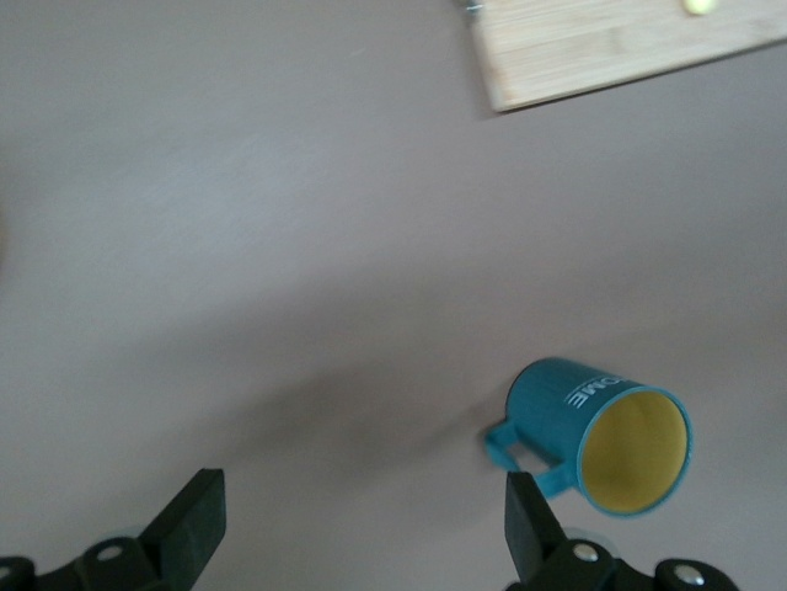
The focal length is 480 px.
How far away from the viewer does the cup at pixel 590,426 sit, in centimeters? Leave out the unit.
27.8
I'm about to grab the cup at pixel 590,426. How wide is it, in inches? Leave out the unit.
2.9
